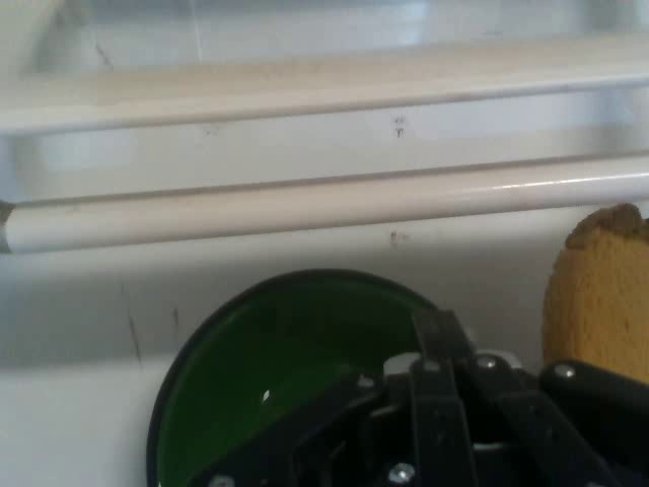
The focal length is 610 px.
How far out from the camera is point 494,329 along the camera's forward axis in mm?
338

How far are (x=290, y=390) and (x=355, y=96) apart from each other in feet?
0.576

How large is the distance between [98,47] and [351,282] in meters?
0.225

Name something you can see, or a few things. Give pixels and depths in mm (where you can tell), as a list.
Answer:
- handle bar (304, 203): 226 mm
- green bowl (275, 355): 321 mm
- toast (598, 294)

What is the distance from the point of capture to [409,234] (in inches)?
13.95

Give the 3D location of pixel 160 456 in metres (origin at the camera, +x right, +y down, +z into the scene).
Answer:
(-0.076, 0.099, 0.286)

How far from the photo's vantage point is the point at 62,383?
330 millimetres

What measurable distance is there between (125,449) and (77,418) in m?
0.031

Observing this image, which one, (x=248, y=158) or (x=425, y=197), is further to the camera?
(x=248, y=158)

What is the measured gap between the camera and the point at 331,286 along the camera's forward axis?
1.016ft

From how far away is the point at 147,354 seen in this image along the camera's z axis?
1.093ft

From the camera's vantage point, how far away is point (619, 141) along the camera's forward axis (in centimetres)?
36.6

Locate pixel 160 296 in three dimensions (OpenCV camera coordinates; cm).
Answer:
(-9.2, 3.0, 34.2)

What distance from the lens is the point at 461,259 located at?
35.0cm

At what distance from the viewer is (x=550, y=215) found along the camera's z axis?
356 millimetres

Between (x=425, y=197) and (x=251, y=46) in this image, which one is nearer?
(x=425, y=197)

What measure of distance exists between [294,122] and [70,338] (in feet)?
0.581
